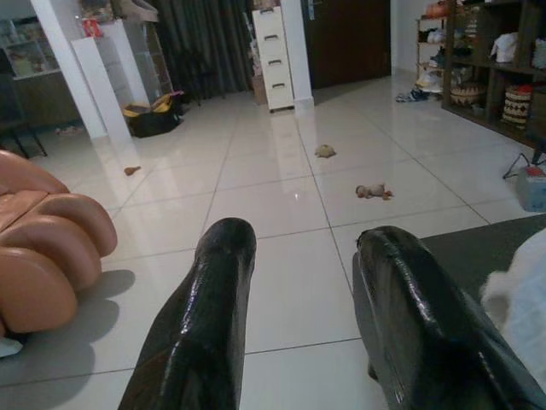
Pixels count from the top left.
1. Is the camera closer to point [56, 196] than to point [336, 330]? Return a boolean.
False
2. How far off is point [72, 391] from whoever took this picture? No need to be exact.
37 inches.
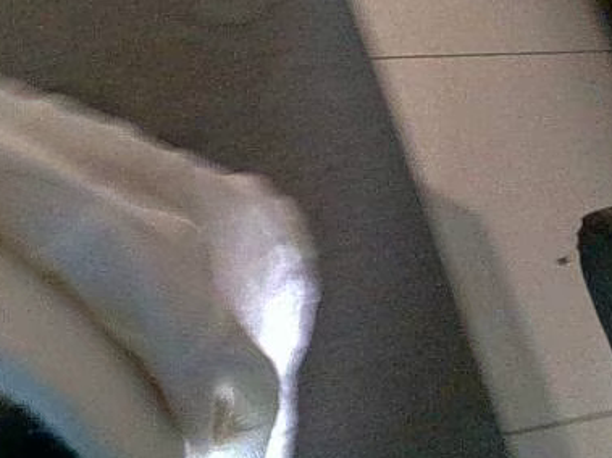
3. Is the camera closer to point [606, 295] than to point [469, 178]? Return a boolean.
True
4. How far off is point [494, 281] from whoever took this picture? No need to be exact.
35 inches.
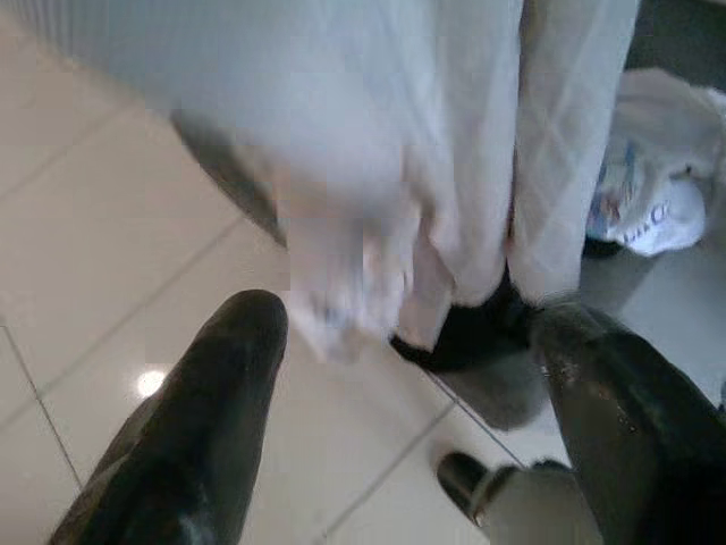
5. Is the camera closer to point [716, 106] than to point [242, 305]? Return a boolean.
False
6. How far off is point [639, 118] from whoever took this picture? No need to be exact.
15 inches.
